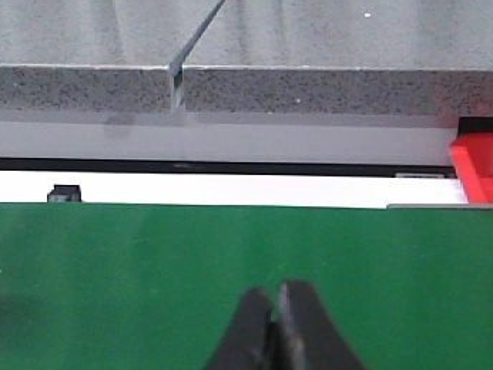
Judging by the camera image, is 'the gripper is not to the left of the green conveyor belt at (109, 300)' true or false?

true

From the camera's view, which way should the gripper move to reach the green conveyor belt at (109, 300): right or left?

left

